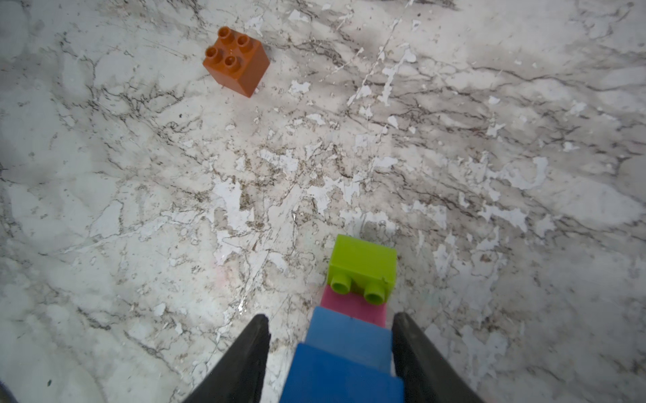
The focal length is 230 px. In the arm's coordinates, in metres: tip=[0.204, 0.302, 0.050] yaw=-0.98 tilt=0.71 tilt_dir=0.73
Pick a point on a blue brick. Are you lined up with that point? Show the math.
Blue brick: pixel (339, 334)
Where the gripper would land if lowered vertically: (326, 329)
Offset right in the picture ≈ 0.006 m
Offset up in the picture ≈ 0.001 m
Picture right, in the arm's axes = (cos(yaw), sin(yaw)) = (cos(-0.98), sin(-0.98)) = (0.557, -0.830)
Picture up, in the arm's axes = (-sin(yaw), cos(yaw)) = (0.830, 0.557)
Move = offset right * picture right + offset up * picture up = 0.006 * (0.557, -0.830) + 0.001 * (0.830, 0.557) = (0.004, -0.004) m
New position = tip + move = (0.204, 0.302) + (0.004, -0.004) = (0.208, 0.298) m
Distance to move = sqrt(0.004^2 + (-0.004)^2) = 0.006 m
Lined up (within 0.02 m)? 0.006 < 0.02, so yes
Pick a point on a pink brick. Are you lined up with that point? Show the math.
Pink brick: pixel (351, 304)
Where the gripper would land if lowered vertically: (326, 329)
Offset right in the picture ≈ 0.011 m
Offset up in the picture ≈ 0.007 m
Picture right, in the arm's axes = (cos(yaw), sin(yaw)) = (cos(-0.98), sin(-0.98)) = (0.557, -0.830)
Picture up, in the arm's axes = (-sin(yaw), cos(yaw)) = (0.830, 0.557)
Move = offset right * picture right + offset up * picture up = 0.011 * (0.557, -0.830) + 0.007 * (0.830, 0.557) = (0.012, -0.005) m
New position = tip + move = (0.204, 0.302) + (0.012, -0.005) = (0.216, 0.297) m
Distance to move = sqrt(0.012^2 + (-0.005)^2) = 0.013 m
Lined up (within 0.02 m)? 0.013 < 0.02, so yes
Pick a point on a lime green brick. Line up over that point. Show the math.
Lime green brick: pixel (362, 270)
Where the gripper would land if lowered vertically: (326, 329)
Offset right in the picture ≈ 0.016 m
Offset up in the picture ≈ 0.023 m
Picture right, in the arm's axes = (cos(yaw), sin(yaw)) = (cos(-0.98), sin(-0.98)) = (0.557, -0.830)
Picture up, in the arm's axes = (-sin(yaw), cos(yaw)) = (0.830, 0.557)
Move = offset right * picture right + offset up * picture up = 0.016 * (0.557, -0.830) + 0.023 * (0.830, 0.557) = (0.028, 0.000) m
New position = tip + move = (0.204, 0.302) + (0.028, 0.000) = (0.232, 0.302) m
Distance to move = sqrt(0.028^2 + 0.000^2) = 0.028 m
Already lined up (within 0.02 m)? 0.028 >= 0.02, so no
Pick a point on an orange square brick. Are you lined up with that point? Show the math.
Orange square brick: pixel (236, 62)
Where the gripper would land if lowered vertically: (326, 329)
Offset right in the picture ≈ -0.063 m
Offset up in the picture ≈ 0.146 m
Picture right, in the arm's axes = (cos(yaw), sin(yaw)) = (cos(-0.98), sin(-0.98)) = (0.557, -0.830)
Picture up, in the arm's axes = (-sin(yaw), cos(yaw)) = (0.830, 0.557)
Move = offset right * picture right + offset up * picture up = -0.063 * (0.557, -0.830) + 0.146 * (0.830, 0.557) = (0.086, 0.134) m
New position = tip + move = (0.204, 0.302) + (0.086, 0.134) = (0.290, 0.436) m
Distance to move = sqrt(0.086^2 + 0.134^2) = 0.159 m
Lined up (within 0.02 m)? 0.159 >= 0.02, so no
